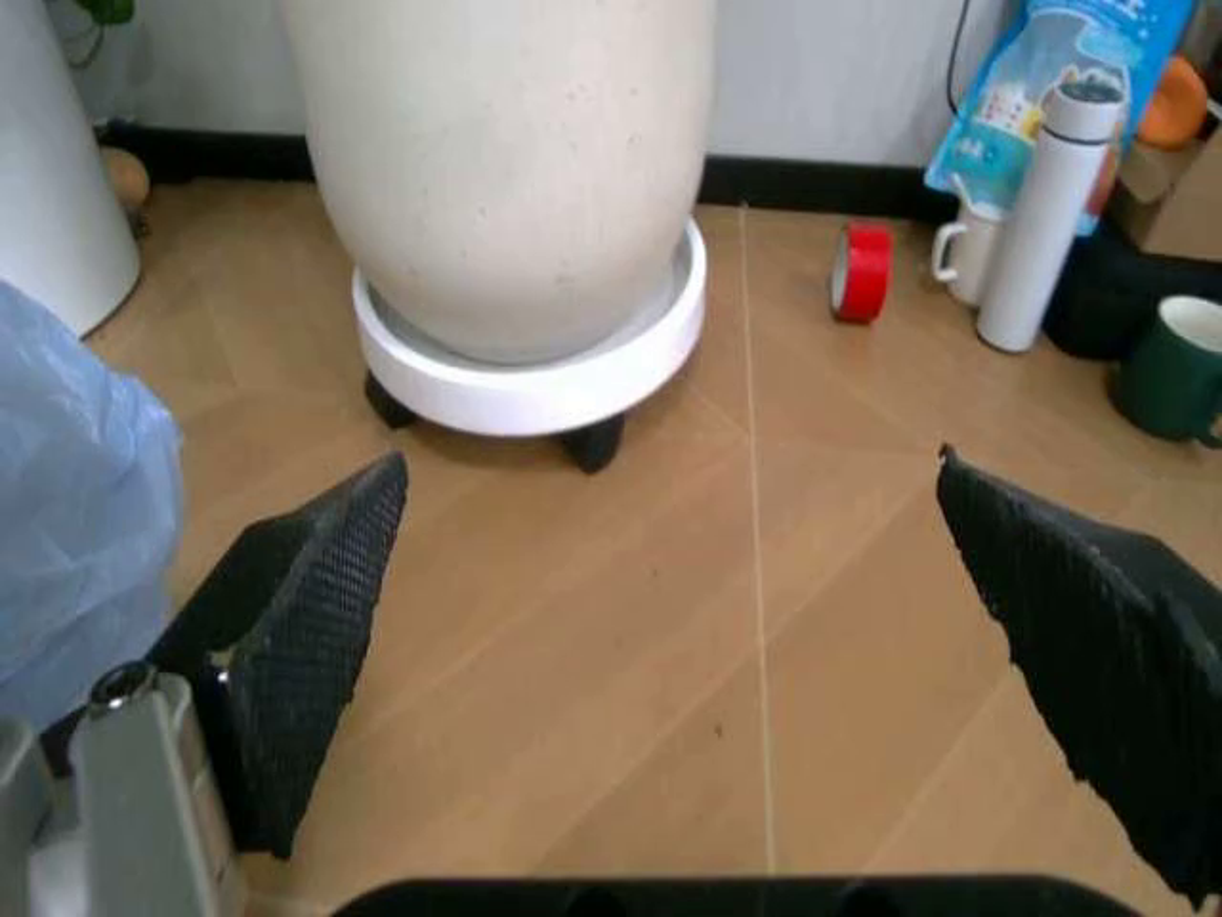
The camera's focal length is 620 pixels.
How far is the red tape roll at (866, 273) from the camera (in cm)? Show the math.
Physical span: about 6.6 cm
Edge pixels: (834, 269), (890, 277)
Apparent span = sqrt((890 - 834)^2 + (277 - 269)^2) = 57 px
Distance from the camera = focal length * physical span / apparent span = 620 * 6.6 / 57 = 71.8 cm
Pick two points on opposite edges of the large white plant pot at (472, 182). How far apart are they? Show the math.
Physical span: about 34.3 cm
Edge pixels: (317, 182), (699, 182)
Apparent span = 699 - 317 = 382 px
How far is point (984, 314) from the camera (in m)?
0.766
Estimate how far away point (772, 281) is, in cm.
86.1
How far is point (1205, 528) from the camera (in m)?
0.599
